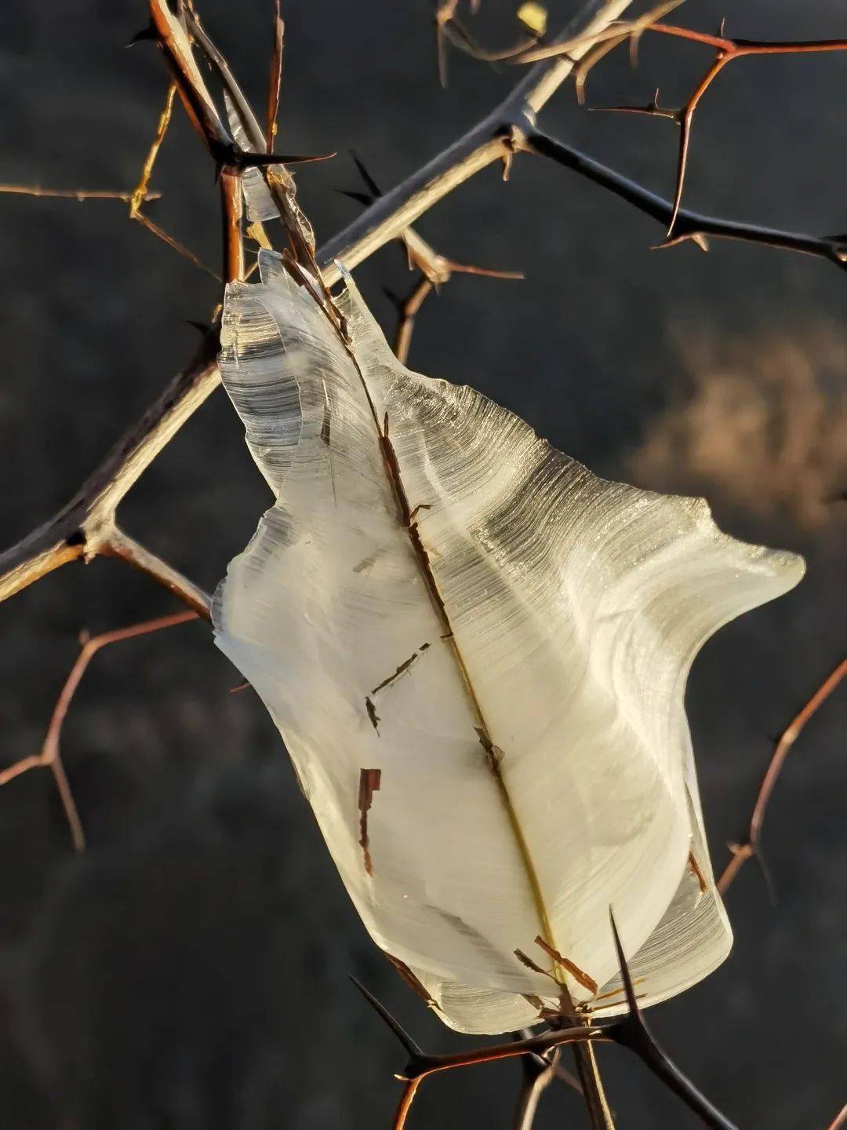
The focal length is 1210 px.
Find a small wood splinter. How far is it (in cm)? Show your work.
Position in the image: (364, 808)
Edges: (365, 871), (368, 770)
Span in pixels = sqrt((368 - 365)^2 + (871 - 770)^2) = 101 px
True span ≈ 1.1 cm
Distance from the camera = focal length * true span / span in pixels = 1210 * 1.1 / 101 = 13.2 cm
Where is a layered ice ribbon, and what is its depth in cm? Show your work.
Position in the image: (479, 670)
Edges: (264, 252), (643, 1004)
Span in pixels = sqrt((643 - 264)^2 + (1004 - 252)^2) = 842 px
True span ≈ 9.6 cm
Distance from the camera = focal length * true span / span in pixels = 1210 * 9.6 / 842 = 13.8 cm
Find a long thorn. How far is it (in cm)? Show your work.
Position in the image: (389, 1021)
Edges: (350, 975), (420, 1057)
Span in pixels = sqrt((420 - 350)^2 + (1057 - 975)^2) = 108 px
True span ≈ 1.3 cm
Distance from the camera = focal length * true span / span in pixels = 1210 * 1.3 / 108 = 14.6 cm
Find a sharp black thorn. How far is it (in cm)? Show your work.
Position in the image: (625, 972)
Edges: (608, 908), (641, 1025)
Span in pixels = sqrt((641 - 608)^2 + (1025 - 908)^2) = 122 px
True span ≈ 1.2 cm
Distance from the camera = focal length * true span / span in pixels = 1210 * 1.2 / 122 = 11.9 cm
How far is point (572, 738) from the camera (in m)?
0.138
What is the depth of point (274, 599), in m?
0.136
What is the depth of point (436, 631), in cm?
13.6
